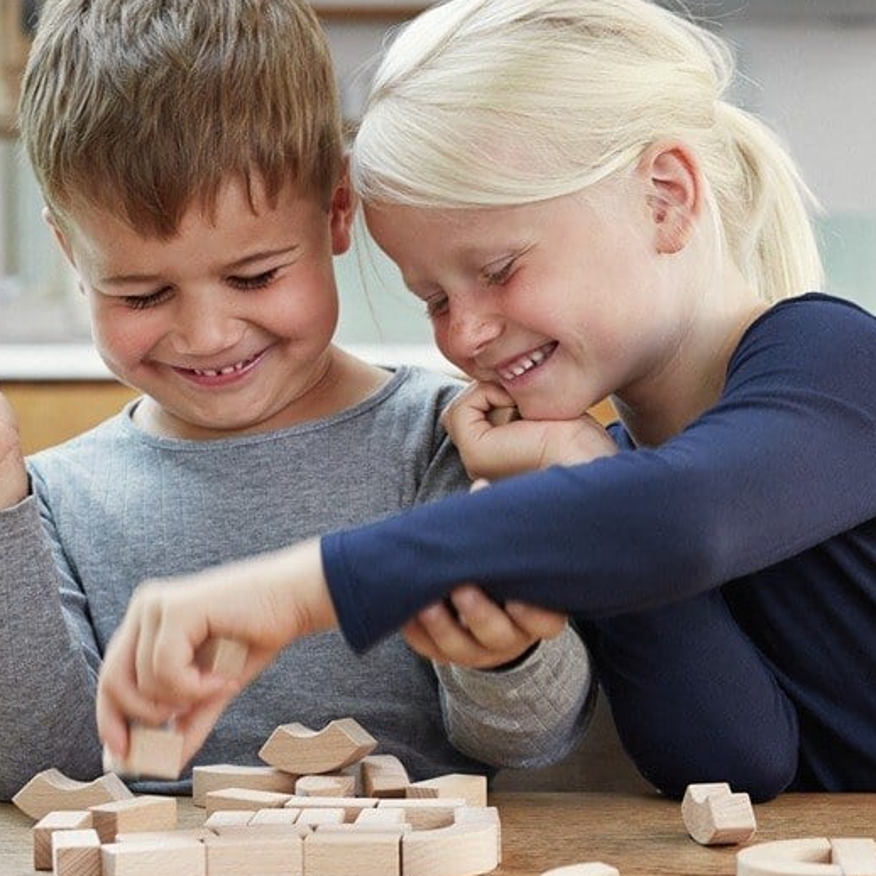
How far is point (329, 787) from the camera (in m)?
1.253
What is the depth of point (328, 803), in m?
1.207
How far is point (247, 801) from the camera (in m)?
1.229
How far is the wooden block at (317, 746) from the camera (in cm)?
128.1
